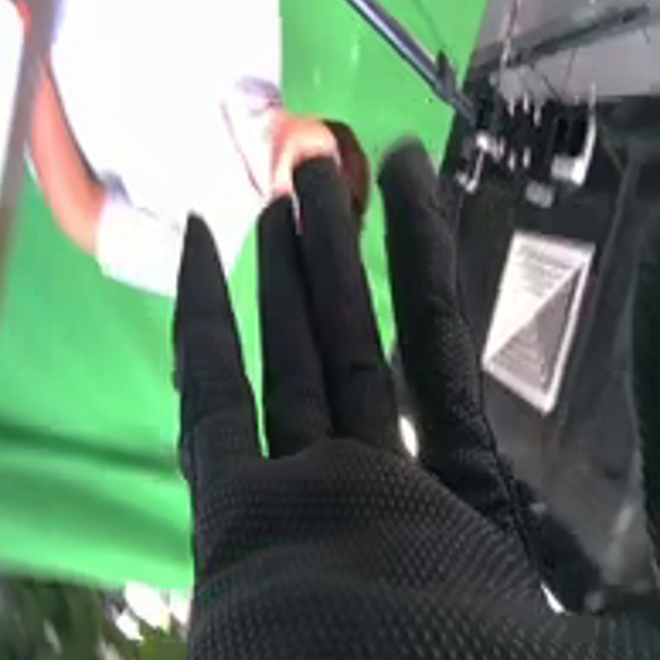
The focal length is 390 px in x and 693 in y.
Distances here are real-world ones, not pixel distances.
(1) What is the distance between pixel (154,209) and pixel (253,358), measured point to point?
Solution: about 22.4 inches
(2) What is the distance between pixel (375,134) and pixel (11,457), measured point to point?
Solution: about 51.6 inches
(3) What is the distance between pixel (117,107) and pixel (199,154), measured point to point?
Solution: about 6.2 inches
(4) Find the distance between pixel (375,134) and the camera.
Solution: about 53.5 inches
(5) Which of pixel (147,178) and pixel (253,358) is the camera farther from?
Solution: pixel (253,358)
(6) Along the viewing direction, how far away is pixel (117,107)?
Solution: about 28.7 inches
